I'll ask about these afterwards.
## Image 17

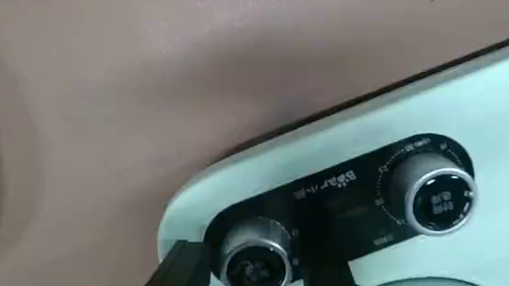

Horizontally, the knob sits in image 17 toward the right.
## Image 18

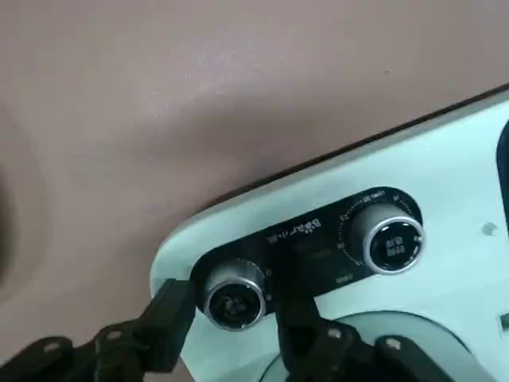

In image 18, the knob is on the right.
